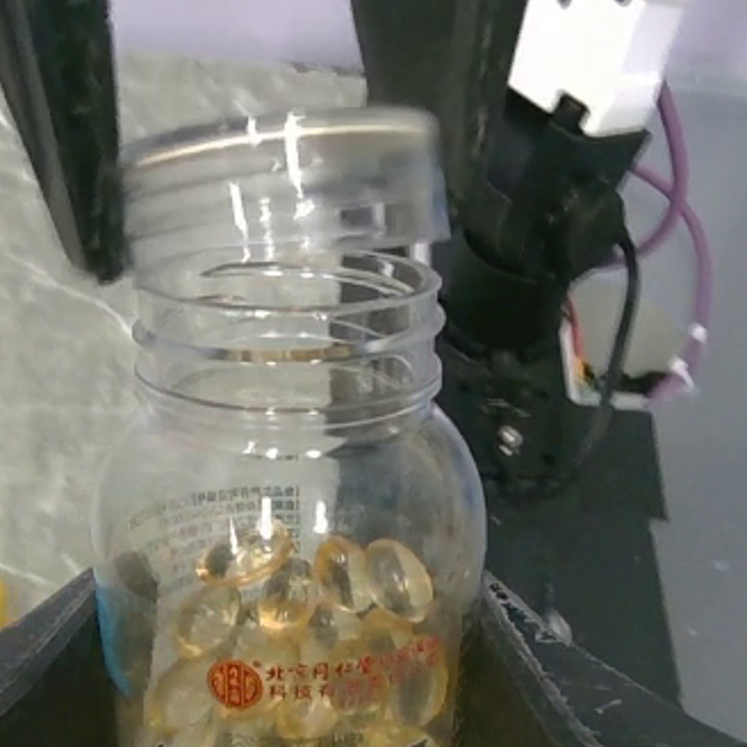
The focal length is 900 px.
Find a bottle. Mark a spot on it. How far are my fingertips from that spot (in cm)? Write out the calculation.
Where the fingertips would meet: at (303, 583), depth ≈ 14.9 cm
Bottle: at (288, 515), depth ≈ 9.5 cm
Forward = object depth - fingertip depth = 9.5 - 14.9 = -5.4 cm
Right of the fingertips ≈ 0.1 cm
Down from the fingertips ≈ -1.4 cm
Straight-line distance = sqrt(forward^2 + right^2 + down^2) = sqrt((-5.4)^2 + 0.1^2 + (-1.4)^2) = 5.6 cm
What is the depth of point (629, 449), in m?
0.445
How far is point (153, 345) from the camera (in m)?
0.095
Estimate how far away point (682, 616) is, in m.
0.395
